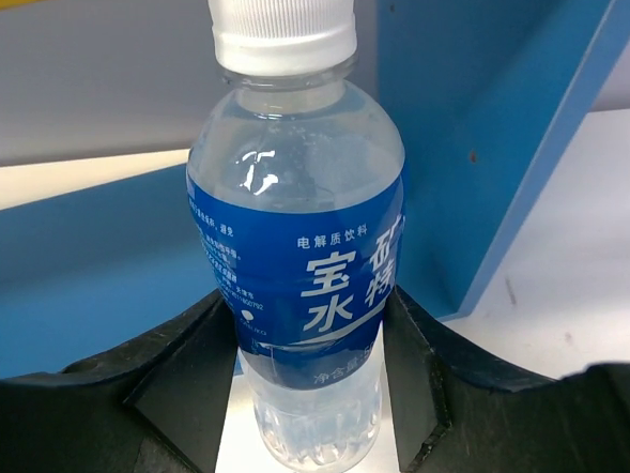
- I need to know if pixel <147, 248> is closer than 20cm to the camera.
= No.
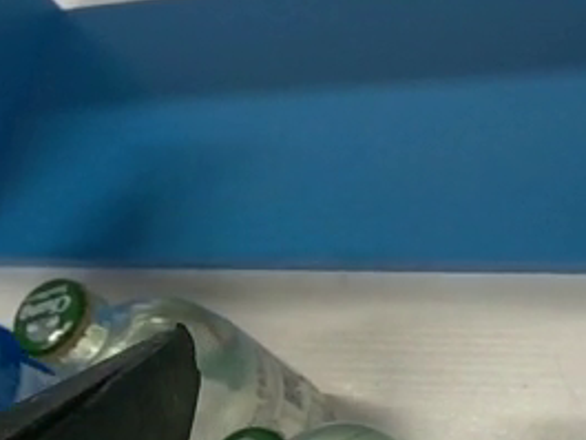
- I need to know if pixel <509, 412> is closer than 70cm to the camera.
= Yes.
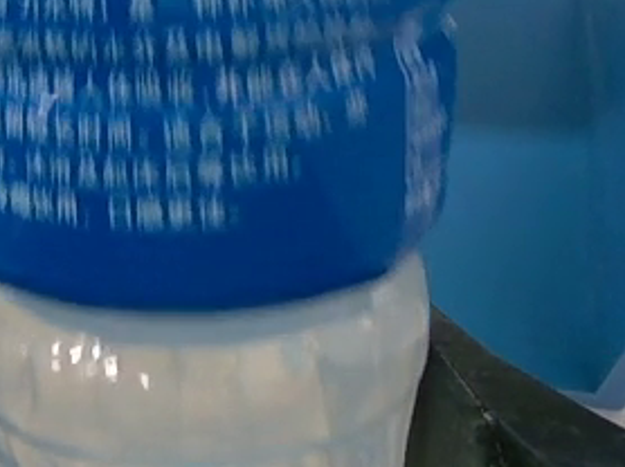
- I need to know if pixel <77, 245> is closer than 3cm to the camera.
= No.
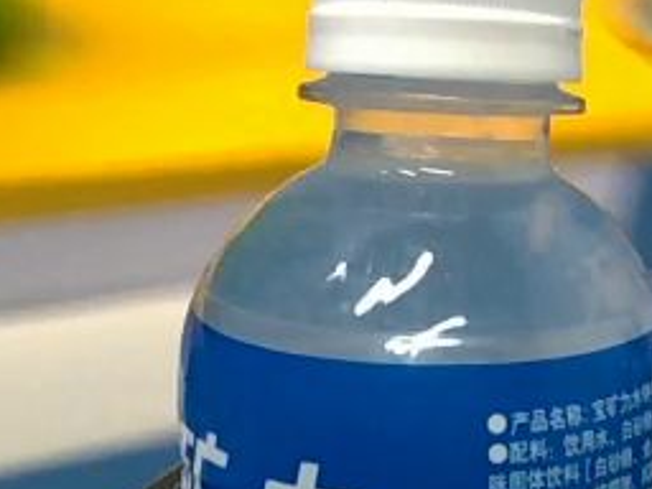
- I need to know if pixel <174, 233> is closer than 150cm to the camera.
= Yes.
